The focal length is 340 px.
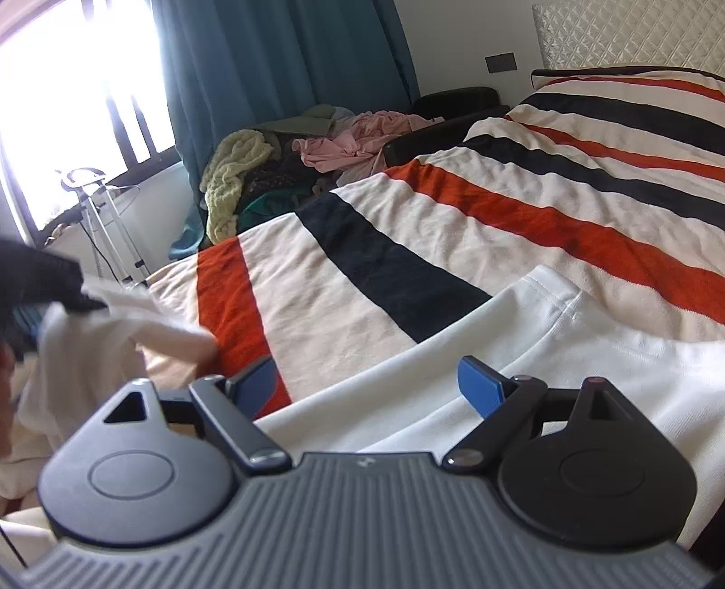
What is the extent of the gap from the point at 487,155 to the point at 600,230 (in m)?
0.367

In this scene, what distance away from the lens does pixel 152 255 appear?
1.466 meters

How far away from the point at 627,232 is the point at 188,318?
0.610m

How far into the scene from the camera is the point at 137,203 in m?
1.374

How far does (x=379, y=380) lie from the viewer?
238 mm

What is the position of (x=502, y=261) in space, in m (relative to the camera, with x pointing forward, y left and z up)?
(0.350, -0.148, 0.022)

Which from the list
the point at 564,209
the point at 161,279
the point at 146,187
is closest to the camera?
the point at 564,209

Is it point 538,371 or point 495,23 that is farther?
point 495,23

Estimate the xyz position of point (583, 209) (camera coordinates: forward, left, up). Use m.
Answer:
(0.391, -0.299, 0.099)

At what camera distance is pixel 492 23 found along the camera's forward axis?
116.4 cm

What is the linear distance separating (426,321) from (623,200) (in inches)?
14.39

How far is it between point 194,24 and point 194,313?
1.611 meters

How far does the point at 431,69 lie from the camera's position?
1698 mm

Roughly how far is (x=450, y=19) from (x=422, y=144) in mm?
925

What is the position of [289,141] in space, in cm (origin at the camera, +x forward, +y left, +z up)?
(138.9, 35.3, 62.4)

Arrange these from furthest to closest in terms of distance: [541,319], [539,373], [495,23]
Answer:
[495,23] > [541,319] > [539,373]

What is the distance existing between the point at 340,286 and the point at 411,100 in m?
1.907

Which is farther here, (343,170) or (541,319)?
(343,170)

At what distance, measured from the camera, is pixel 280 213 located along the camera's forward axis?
1.239 metres

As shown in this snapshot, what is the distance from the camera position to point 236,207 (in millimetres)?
1230

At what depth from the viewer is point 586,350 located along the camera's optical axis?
0.210m

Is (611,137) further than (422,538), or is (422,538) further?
(611,137)

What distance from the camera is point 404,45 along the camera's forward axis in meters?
1.713
